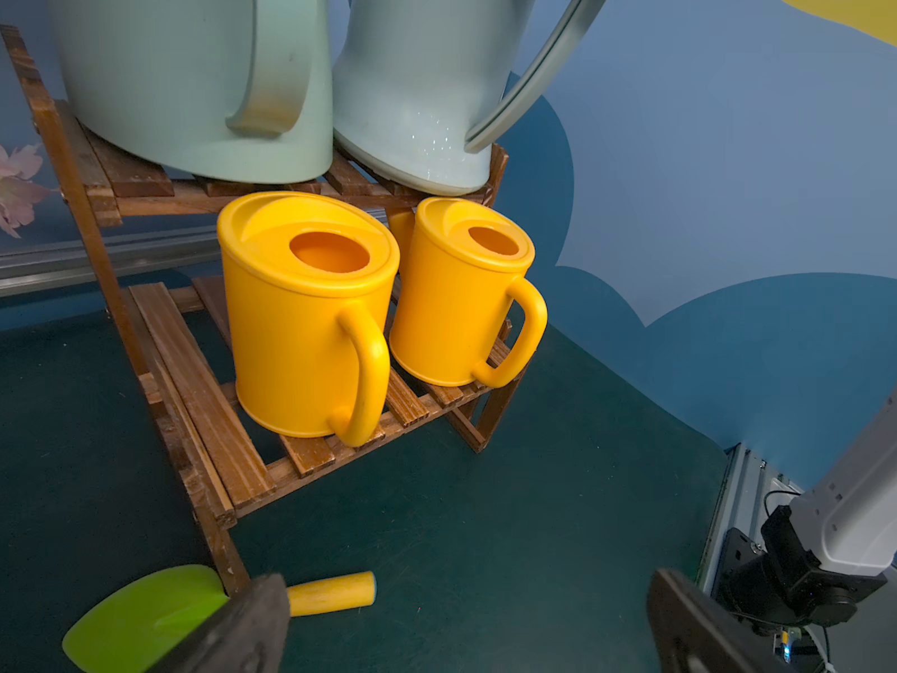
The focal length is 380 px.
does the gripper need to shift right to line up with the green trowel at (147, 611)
No

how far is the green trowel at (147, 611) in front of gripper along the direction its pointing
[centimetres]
9.8 cm

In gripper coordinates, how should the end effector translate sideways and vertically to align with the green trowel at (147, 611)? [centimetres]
Left 23.0 cm, down 18.7 cm

